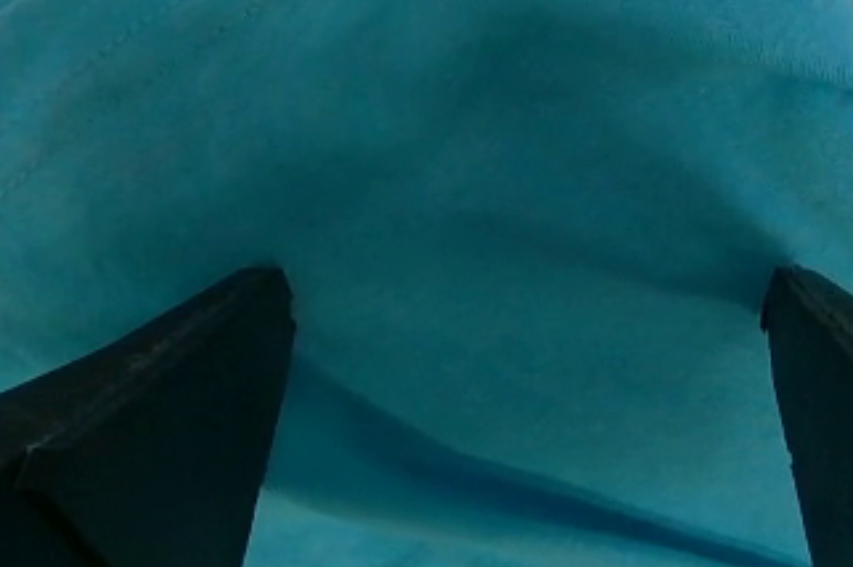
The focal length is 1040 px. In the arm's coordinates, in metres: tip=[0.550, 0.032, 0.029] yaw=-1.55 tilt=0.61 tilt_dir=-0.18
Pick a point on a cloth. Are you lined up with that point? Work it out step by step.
Cloth: pixel (462, 19)
Spot straight below the gripper: (523, 276)
Error right in the picture ≈ -0.008 m
Error up in the picture ≈ 0.038 m
Picture right, in the arm's axes = (cos(yaw), sin(yaw)) = (cos(-1.55), sin(-1.55)) = (0.021, -1.000)
Picture up, in the arm's axes = (-sin(yaw), cos(yaw)) = (1.000, 0.021)
Move = error right · picture right + error up · picture up = -0.008 · (0.021, -1.000) + 0.038 · (1.000, 0.021) = (0.038, 0.009) m
Target = tip + move = (0.550, 0.032) + (0.038, 0.009) = (0.588, 0.041) m
Distance to move = √(0.038² + 0.009²) = 0.039 m
Lined up (within 0.02 m)? 0.039 ≥ 0.02, so no
